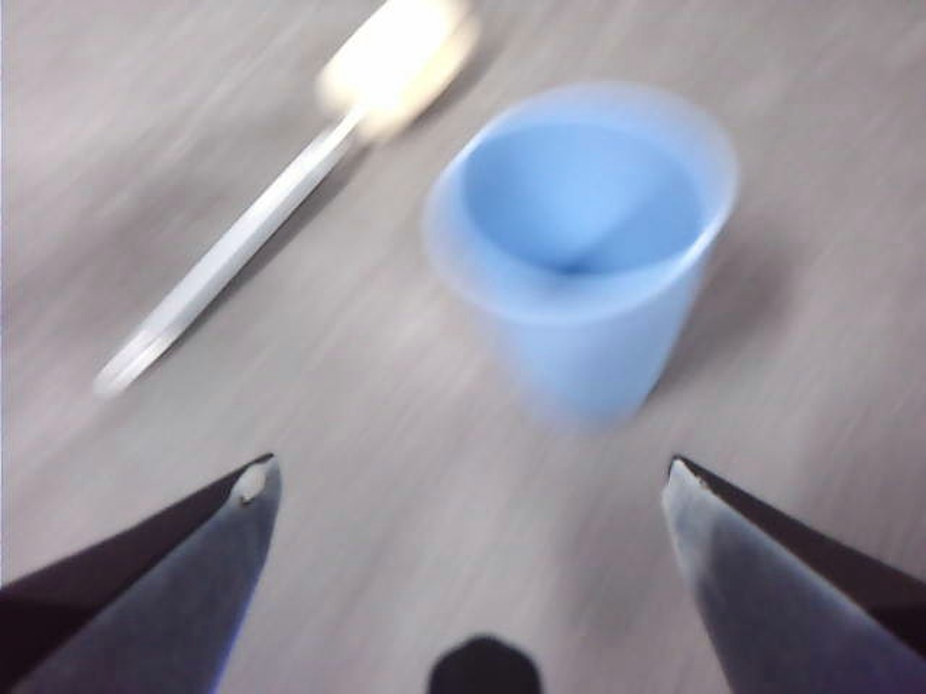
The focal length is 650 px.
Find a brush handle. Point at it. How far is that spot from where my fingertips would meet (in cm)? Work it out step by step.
Where the fingertips would meet: pixel (473, 470), depth: about 13.4 cm
Brush handle: pixel (178, 310), depth: about 31.3 cm
Forward = object depth - fingertip depth = 31.3 - 13.4 = 17.9 cm
Right of the fingertips: about -14.1 cm
Down from the fingertips: about -4.3 cm
Straight-line distance = sqrt(forward^2 + right^2 + down^2) = sqrt(17.9^2 + (-14.1)^2 + (-4.3)^2) = 23.2 cm
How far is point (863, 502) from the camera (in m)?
0.229
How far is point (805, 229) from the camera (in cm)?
29.1
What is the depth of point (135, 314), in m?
0.336
